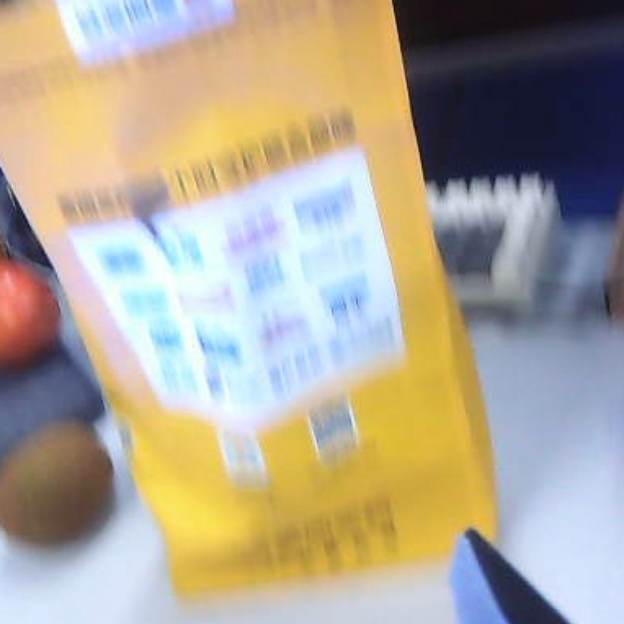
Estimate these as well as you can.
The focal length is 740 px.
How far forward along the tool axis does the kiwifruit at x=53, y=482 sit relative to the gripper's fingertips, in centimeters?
21.8 cm
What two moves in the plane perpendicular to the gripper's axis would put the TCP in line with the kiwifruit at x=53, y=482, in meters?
0.098 m left; 0.238 m down
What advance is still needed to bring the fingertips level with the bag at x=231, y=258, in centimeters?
16.4 cm
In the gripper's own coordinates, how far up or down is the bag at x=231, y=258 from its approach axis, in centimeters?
5.9 cm down
